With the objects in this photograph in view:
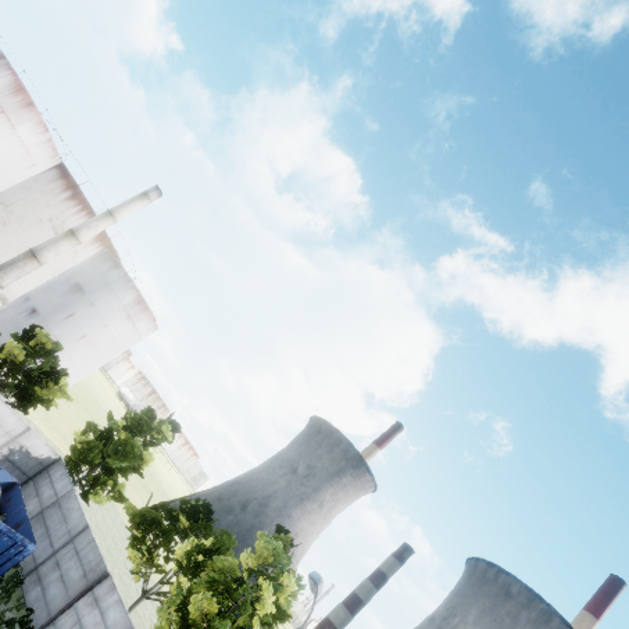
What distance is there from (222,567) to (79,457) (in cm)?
1245

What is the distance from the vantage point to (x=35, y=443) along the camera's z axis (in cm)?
2208

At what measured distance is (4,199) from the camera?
73.3 metres

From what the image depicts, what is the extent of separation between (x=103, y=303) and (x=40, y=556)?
126 ft

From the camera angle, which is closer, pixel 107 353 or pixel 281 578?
pixel 281 578

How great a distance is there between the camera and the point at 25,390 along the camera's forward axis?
77.0 ft

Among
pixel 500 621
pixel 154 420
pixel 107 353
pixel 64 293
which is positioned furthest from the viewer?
pixel 500 621

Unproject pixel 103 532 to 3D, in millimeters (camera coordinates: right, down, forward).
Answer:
(-19320, 19841, 36806)

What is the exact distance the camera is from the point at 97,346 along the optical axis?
174ft

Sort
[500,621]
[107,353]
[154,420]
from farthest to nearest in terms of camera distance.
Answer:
[500,621], [107,353], [154,420]

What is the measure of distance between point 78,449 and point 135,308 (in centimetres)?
3327

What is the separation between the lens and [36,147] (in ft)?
140

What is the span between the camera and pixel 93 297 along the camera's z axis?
172 feet

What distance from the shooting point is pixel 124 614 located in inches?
650

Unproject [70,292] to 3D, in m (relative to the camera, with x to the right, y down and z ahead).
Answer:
(-30.44, -2.64, 51.79)

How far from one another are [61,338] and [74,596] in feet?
131

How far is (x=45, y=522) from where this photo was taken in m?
20.3

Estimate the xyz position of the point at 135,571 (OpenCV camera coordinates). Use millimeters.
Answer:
(-9791, 13941, 21995)

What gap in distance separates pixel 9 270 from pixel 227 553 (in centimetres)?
3832

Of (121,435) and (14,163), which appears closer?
(121,435)

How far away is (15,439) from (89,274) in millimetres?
36538

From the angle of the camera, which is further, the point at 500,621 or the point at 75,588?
the point at 500,621

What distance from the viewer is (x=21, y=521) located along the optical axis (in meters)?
17.5
